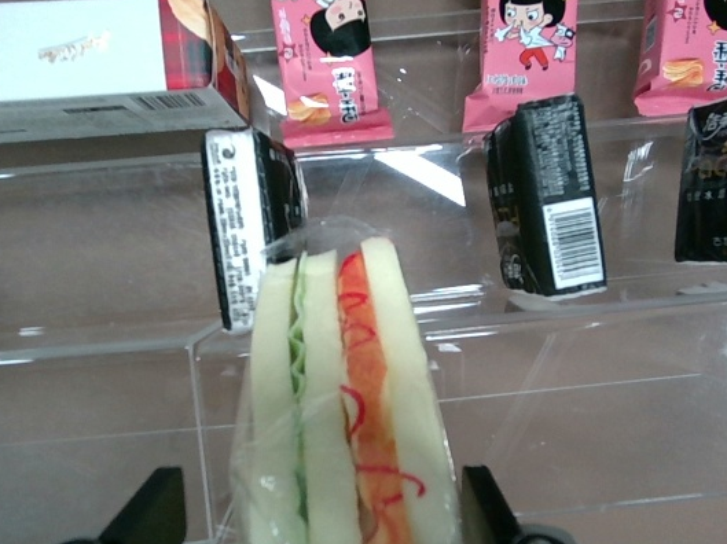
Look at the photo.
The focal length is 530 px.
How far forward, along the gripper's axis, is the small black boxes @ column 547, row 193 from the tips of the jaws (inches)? 2.2 in.
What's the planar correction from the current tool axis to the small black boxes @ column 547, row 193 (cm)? Right 8.0 cm; up 8.5 cm.
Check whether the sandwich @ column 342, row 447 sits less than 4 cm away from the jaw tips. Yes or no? Yes.
